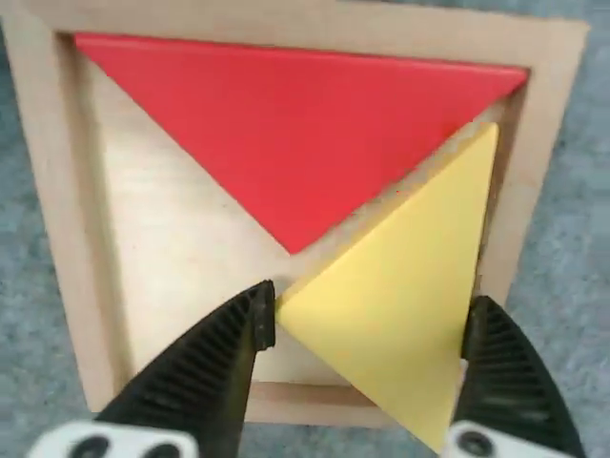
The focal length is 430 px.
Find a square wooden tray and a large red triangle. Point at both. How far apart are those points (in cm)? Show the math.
Square wooden tray: at (56, 239), depth ≈ 11.6 cm
Large red triangle: at (295, 124), depth ≈ 10.8 cm
Difference in the image plane ≈ 7.0 cm
Depth difference = 11.6 − 10.8 = 0.8 cm
Total distance = √(difference in the image plane² + depth difference²) = √(7.0² + 0.8²) = 7.0 cm
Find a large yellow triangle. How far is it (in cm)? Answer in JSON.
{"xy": [400, 286], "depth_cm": 11.9}
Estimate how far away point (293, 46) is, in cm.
10.2
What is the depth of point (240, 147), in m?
0.110
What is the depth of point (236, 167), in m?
0.112
